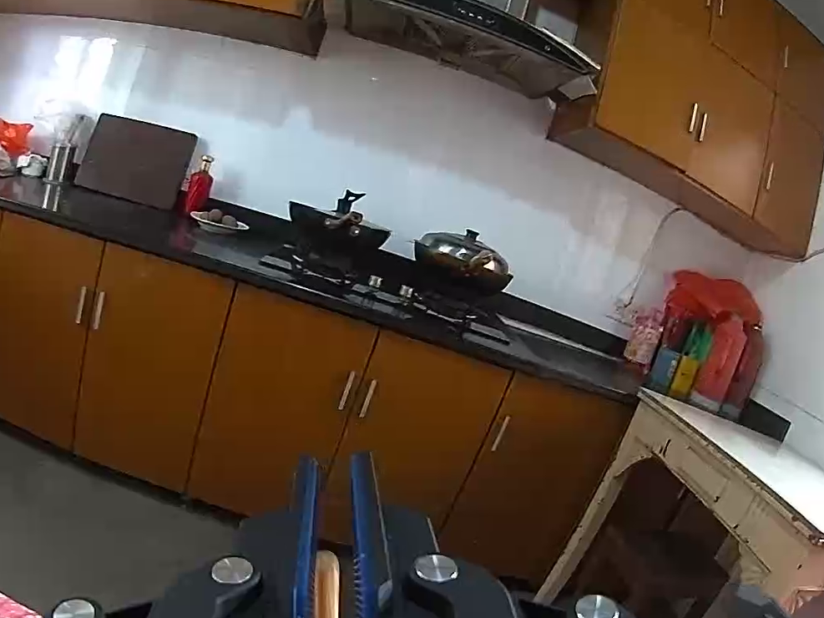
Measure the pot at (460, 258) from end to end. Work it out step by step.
Actual size ≈ 27.9 cm
Endpoints: (427, 233), (504, 286)
Size in pixels = √((504 - 427)² + (286 - 233)²) = 93 px
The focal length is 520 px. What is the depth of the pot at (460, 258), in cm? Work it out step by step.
Distance = focal length · actual size / size in pixels = 520 · 27.9 / 93 = 156.0 cm
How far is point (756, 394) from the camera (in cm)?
153.2
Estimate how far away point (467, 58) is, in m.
1.495
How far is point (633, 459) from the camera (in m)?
1.214
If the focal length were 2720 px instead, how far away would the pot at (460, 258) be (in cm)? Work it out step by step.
Distance = focal length · actual size / size in pixels = 2720 · 27.9 / 93 = 816.0 cm
